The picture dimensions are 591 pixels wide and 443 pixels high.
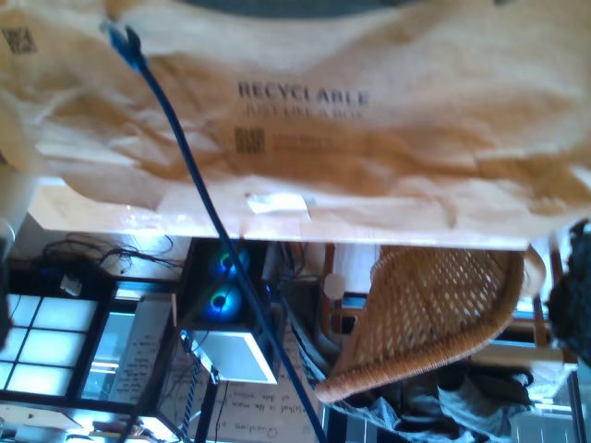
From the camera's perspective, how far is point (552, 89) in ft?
1.169

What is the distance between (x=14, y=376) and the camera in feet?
8.005

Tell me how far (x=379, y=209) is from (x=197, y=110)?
6.64 inches

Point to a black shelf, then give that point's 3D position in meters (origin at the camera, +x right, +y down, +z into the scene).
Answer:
(85,349), at (-0.909, 0.542, 2.477)

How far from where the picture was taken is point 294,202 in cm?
48.1

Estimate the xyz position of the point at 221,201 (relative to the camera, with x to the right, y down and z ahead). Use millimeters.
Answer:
(-63, -21, 493)

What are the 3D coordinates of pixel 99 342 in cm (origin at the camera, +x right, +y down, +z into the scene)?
(-86.6, 52.5, 252.7)

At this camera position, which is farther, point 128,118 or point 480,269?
point 480,269

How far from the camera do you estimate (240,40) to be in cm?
36.1

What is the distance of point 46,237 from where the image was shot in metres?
2.394

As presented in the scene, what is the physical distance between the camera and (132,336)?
8.559 ft

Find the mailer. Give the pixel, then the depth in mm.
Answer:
(387, 137), 417 mm

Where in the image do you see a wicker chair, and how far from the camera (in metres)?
(425, 314), 1.203 metres

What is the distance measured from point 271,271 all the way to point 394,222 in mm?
1560

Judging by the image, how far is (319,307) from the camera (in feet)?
6.549

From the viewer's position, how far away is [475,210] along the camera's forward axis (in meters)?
0.457

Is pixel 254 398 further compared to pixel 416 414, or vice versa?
pixel 254 398

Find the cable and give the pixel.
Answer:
(202, 193)

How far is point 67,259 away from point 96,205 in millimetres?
2055

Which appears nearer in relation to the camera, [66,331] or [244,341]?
[244,341]

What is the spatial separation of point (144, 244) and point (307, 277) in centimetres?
70.5
